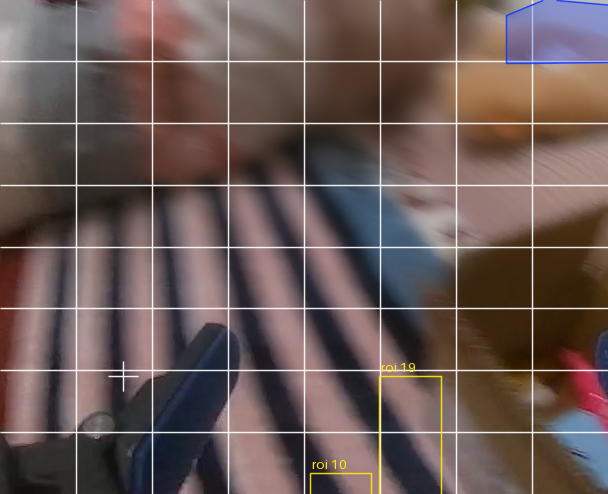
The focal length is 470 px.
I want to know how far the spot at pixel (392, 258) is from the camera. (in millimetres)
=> The distance from the camera to the spot at pixel (392, 258) comes out to 494 millimetres.
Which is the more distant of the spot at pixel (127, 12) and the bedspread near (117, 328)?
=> Checking the spot at pixel (127, 12) against the bedspread near (117, 328), the farther from the camera turns out to be the spot at pixel (127, 12).
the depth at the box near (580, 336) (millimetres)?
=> The photo places the box near (580, 336) at a depth of 315 millimetres.
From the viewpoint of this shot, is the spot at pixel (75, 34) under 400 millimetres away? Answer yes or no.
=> No
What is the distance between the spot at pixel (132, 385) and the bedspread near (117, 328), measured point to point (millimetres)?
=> The vector from the spot at pixel (132, 385) to the bedspread near (117, 328) has a length of 75 millimetres.
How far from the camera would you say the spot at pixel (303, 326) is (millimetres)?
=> The z-distance from the camera to the spot at pixel (303, 326) is 432 millimetres.
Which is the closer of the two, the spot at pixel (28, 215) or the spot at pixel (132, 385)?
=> Of the spot at pixel (28, 215) and the spot at pixel (132, 385), the one in front from the camera's view is the spot at pixel (132, 385).
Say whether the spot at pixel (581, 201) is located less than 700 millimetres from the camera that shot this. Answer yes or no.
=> Yes
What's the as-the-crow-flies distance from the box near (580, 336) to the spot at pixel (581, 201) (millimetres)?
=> Straight-line distance, the box near (580, 336) to the spot at pixel (581, 201): 160 millimetres.
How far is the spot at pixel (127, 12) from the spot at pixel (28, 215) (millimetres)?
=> The segment joining the spot at pixel (127, 12) and the spot at pixel (28, 215) has a length of 286 millimetres.
